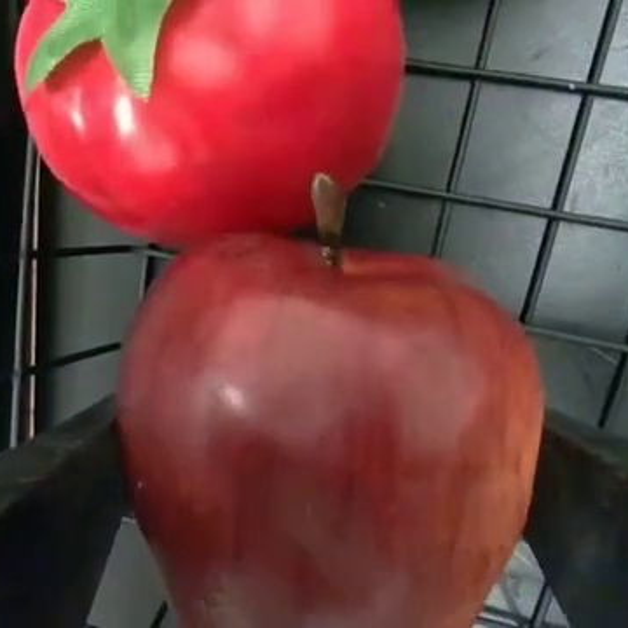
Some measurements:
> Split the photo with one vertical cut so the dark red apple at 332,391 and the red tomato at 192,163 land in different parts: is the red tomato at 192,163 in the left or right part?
Left
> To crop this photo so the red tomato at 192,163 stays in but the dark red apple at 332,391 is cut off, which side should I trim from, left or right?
Right
